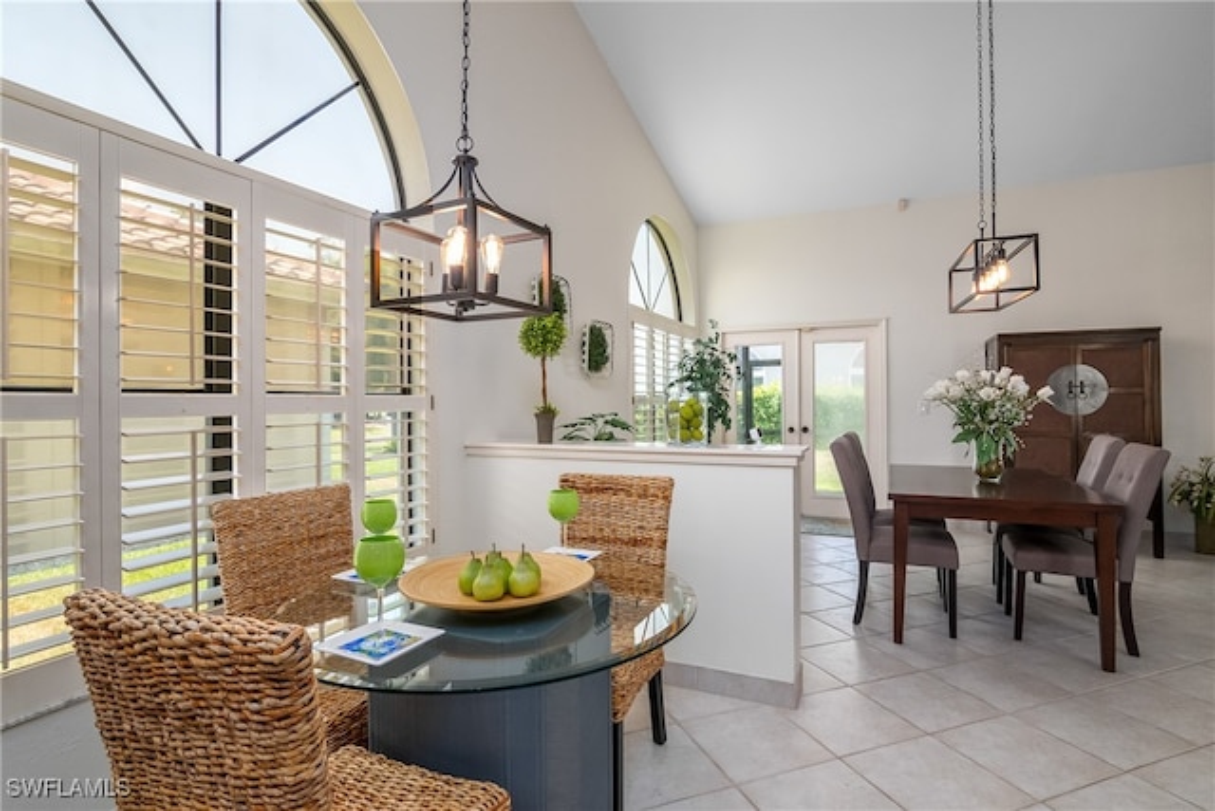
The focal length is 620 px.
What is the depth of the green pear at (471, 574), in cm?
148.5
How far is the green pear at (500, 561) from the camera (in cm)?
147.7
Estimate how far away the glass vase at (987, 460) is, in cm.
369.9
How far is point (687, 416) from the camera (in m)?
2.97
